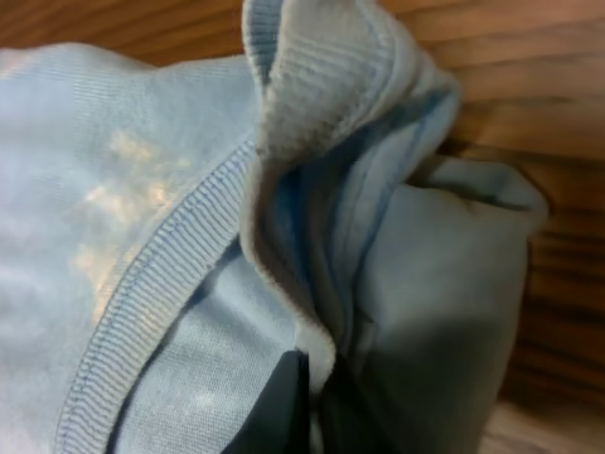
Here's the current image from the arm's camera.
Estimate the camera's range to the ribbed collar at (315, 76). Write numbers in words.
Eight centimetres
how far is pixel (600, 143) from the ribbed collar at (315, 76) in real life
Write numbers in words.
Six centimetres
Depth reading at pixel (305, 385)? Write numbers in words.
Eight centimetres
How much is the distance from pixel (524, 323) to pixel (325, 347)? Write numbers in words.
Five centimetres
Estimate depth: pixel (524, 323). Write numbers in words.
Nine centimetres
